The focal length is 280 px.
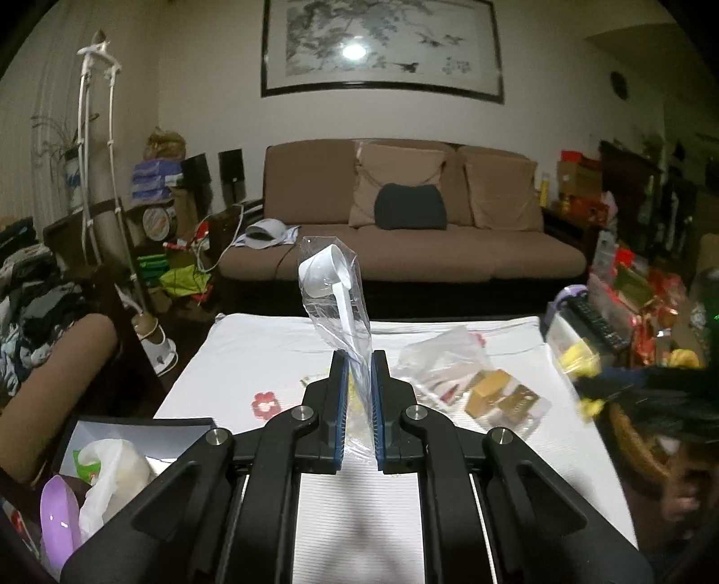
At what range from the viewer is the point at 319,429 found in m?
0.07

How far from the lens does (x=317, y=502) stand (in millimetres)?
294

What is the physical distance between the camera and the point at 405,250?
115.9 centimetres

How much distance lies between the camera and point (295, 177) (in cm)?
155.0

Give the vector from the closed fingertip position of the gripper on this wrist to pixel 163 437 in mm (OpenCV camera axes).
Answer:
(-262, 165, 138)

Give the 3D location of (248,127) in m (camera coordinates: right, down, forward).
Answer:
(-0.745, -1.113, 1.557)

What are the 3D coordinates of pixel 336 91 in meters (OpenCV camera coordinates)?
(-0.134, -1.307, 1.488)

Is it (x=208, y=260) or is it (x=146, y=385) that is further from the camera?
(x=208, y=260)

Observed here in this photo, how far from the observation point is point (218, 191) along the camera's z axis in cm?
174.3

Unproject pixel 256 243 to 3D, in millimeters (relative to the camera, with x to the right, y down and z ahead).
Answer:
(-460, -214, 1199)

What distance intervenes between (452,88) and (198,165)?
179.9cm

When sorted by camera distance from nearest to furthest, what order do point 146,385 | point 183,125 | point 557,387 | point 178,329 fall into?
point 557,387 < point 146,385 < point 178,329 < point 183,125

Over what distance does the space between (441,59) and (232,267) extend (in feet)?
6.21

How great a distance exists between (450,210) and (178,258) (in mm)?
1560

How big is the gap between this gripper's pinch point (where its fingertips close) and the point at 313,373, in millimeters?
426

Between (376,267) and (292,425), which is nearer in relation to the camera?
(292,425)

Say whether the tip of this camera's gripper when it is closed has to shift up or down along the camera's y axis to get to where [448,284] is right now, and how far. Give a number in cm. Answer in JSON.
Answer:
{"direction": "up", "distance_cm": 6.1}

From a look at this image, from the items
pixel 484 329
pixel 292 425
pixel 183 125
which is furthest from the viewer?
pixel 183 125

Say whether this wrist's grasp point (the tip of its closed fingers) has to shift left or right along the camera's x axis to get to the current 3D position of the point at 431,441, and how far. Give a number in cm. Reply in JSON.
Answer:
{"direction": "right", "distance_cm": 1.9}

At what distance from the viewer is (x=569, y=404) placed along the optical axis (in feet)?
1.29

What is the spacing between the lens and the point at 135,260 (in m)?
1.05

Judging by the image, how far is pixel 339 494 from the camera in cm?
30.6

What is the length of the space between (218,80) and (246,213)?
45.87 inches

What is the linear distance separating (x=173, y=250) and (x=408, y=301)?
1266mm

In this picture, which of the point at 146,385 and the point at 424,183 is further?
the point at 424,183

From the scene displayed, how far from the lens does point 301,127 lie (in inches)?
62.34

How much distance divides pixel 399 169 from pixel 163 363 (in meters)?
1.59
